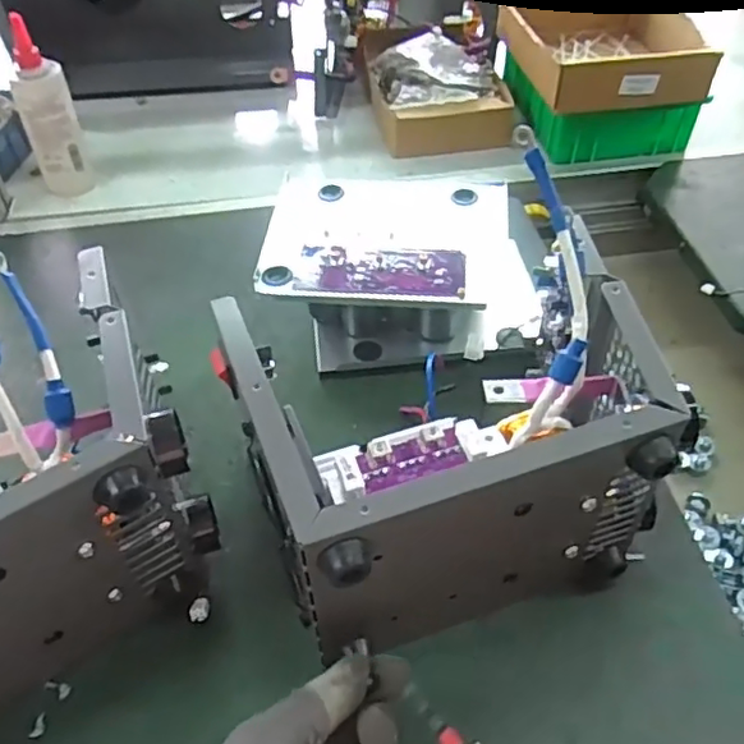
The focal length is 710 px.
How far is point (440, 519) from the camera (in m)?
0.36
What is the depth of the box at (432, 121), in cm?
87.1
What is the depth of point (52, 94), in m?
0.71
